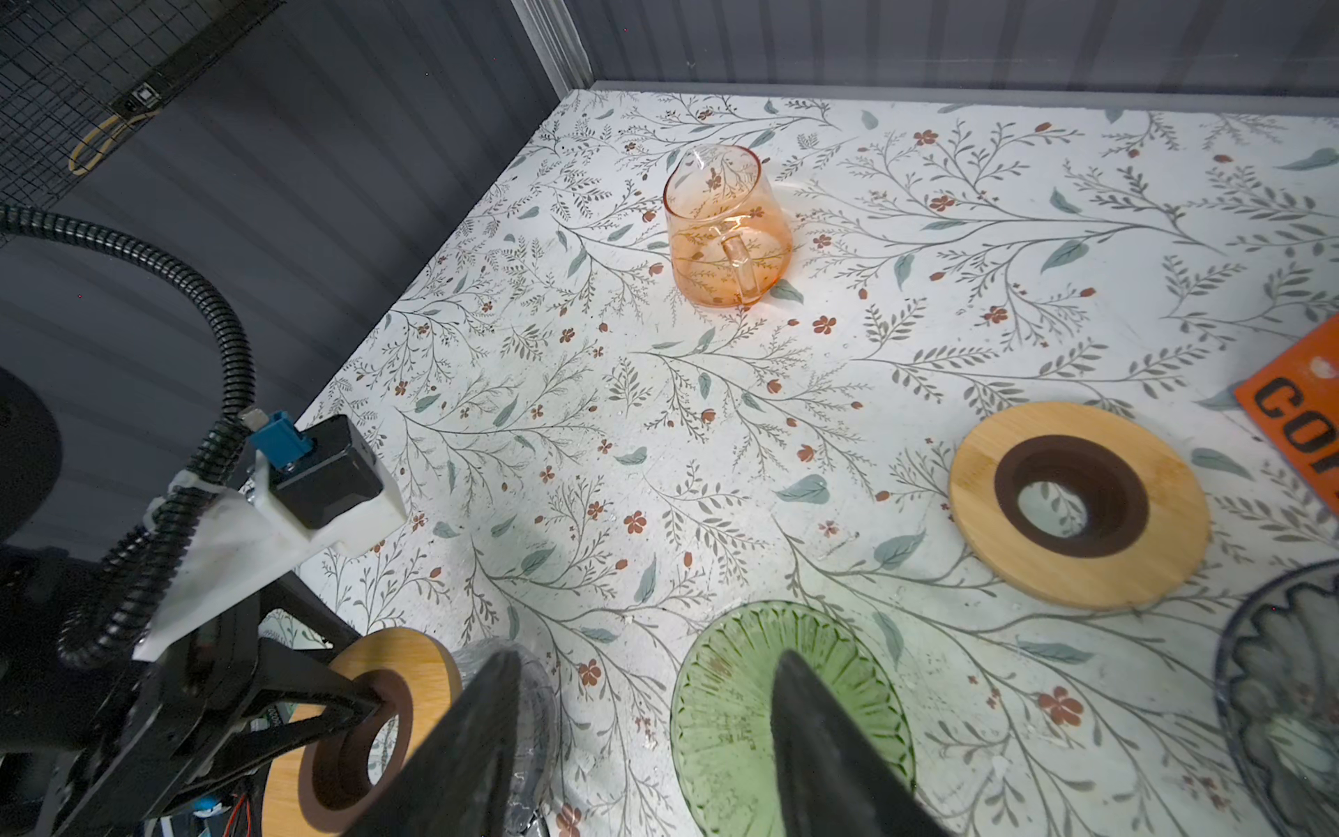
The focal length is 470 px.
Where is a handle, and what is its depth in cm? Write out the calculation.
Position in the image: (732, 242)
Edges: (730, 235), (753, 298)
Apparent size = sqrt((753 - 730)^2 + (298 - 235)^2) = 67 px
True size ≈ 4.6 cm
Distance = focal length * true size / apparent size = 470 * 4.6 / 67 = 32.3 cm
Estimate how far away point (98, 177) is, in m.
0.42
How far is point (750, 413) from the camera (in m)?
0.35
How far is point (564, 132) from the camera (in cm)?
63.9
